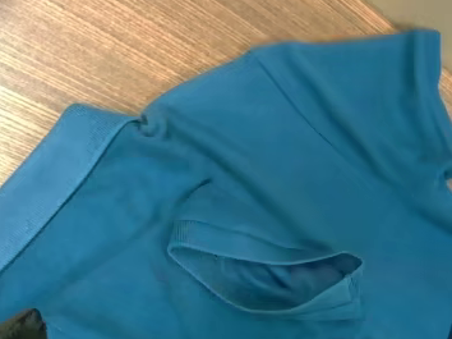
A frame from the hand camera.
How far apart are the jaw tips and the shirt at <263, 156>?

roughly 0.24 m

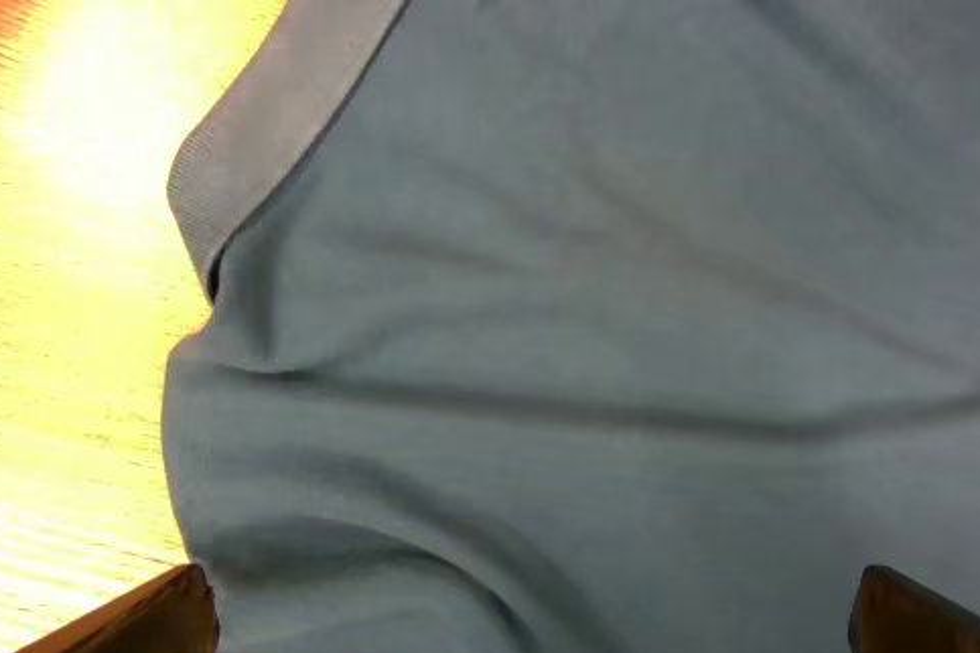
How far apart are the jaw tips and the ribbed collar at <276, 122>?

roughly 0.21 m

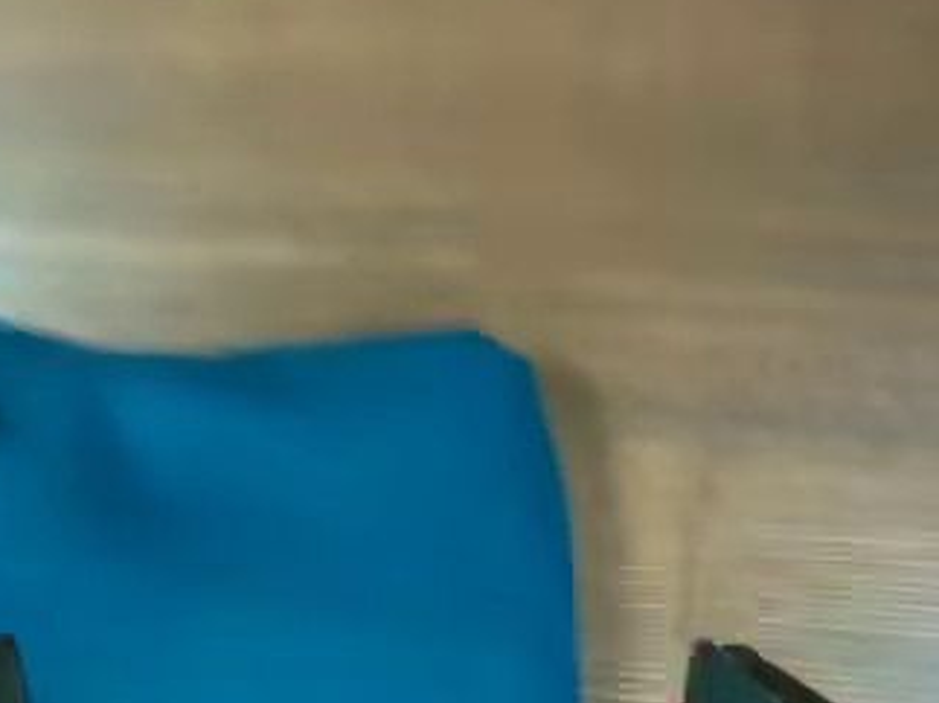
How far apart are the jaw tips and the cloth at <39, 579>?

roughly 0.19 m

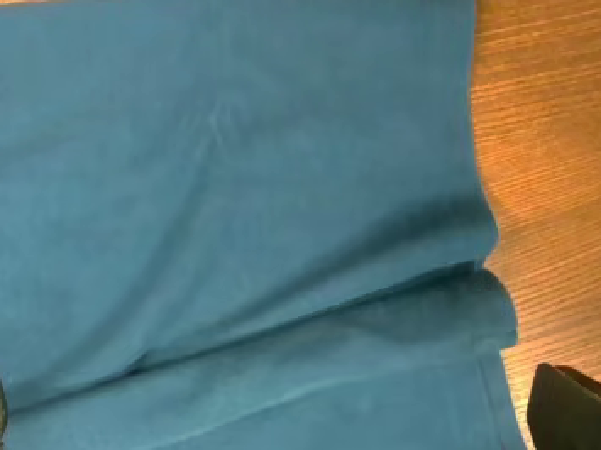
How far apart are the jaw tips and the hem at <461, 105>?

roughly 0.24 m

